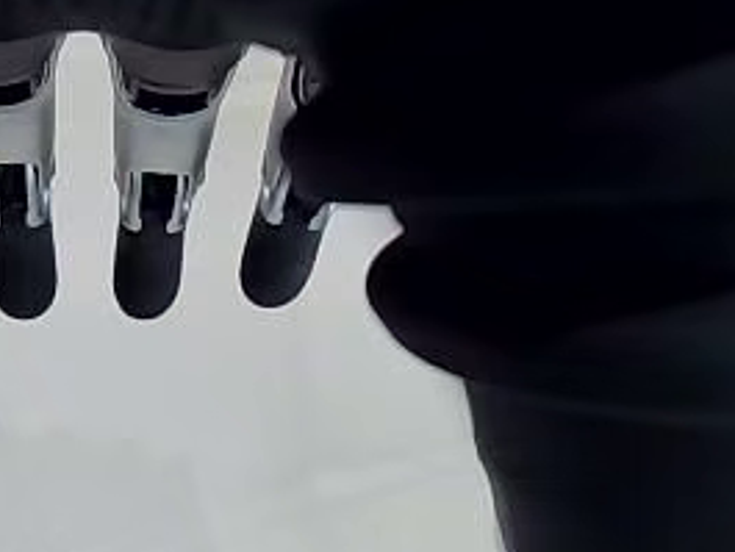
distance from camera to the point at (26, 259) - 15.6 centimetres
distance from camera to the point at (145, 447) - 27.2 centimetres
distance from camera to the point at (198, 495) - 27.7 centimetres
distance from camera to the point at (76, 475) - 26.0 centimetres
